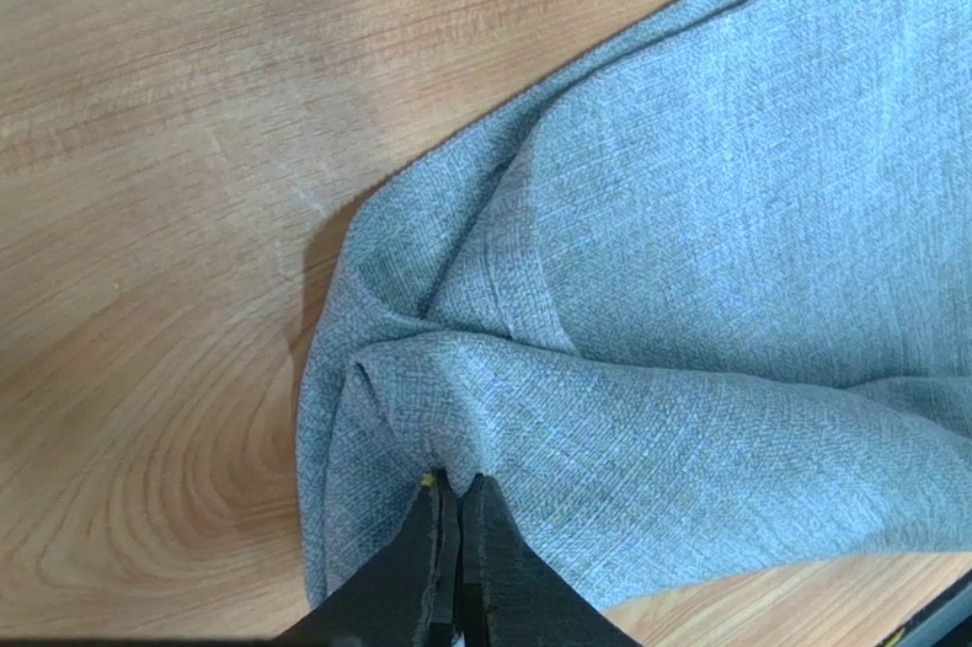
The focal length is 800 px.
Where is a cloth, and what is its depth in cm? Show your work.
Pixel: (676, 320)
Edge pixels: (647, 18), (721, 575)
Size in pixels = sqrt((721 - 647)^2 + (575 - 18)^2) = 562 px
Actual size: about 11.8 cm
Distance = focal length * actual size / size in pixels = 800 * 11.8 / 562 = 16.8 cm
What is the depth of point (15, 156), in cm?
11.6
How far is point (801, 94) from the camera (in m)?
0.187
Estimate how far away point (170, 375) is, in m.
0.136
